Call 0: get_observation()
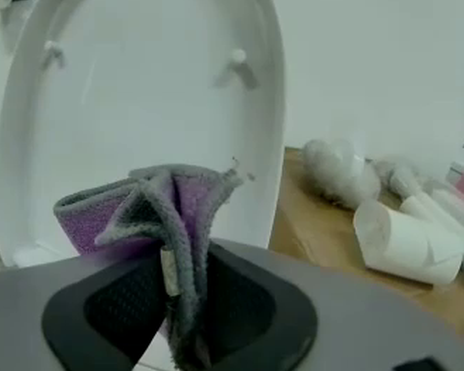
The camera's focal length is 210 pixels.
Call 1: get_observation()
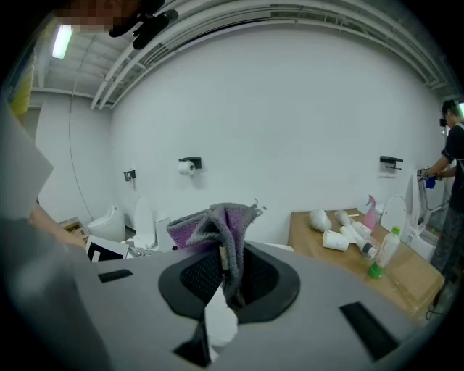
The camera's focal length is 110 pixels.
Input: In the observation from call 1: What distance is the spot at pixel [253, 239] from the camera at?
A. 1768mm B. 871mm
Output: B
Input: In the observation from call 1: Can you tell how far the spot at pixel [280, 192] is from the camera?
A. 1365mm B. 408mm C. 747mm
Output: C
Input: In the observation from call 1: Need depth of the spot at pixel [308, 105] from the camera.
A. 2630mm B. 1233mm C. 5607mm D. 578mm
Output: D
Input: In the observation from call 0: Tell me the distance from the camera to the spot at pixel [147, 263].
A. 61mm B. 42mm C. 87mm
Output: C
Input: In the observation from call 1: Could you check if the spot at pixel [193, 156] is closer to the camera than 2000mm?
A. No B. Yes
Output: B
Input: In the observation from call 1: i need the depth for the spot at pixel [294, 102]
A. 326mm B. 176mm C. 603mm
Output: C
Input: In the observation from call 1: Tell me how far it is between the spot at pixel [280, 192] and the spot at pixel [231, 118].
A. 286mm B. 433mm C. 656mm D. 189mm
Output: C
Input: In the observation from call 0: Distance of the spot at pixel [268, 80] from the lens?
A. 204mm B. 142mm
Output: A
